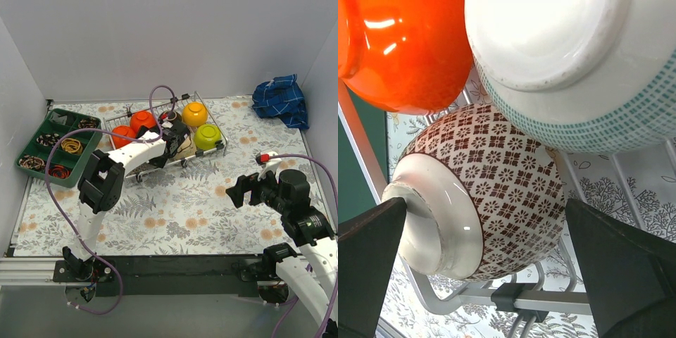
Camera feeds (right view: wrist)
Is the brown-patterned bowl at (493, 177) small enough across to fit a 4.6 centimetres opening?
no
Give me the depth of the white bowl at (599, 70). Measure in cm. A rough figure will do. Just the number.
8
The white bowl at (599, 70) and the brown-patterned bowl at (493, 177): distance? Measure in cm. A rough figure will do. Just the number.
6
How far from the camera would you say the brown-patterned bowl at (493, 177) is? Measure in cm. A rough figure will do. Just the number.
13
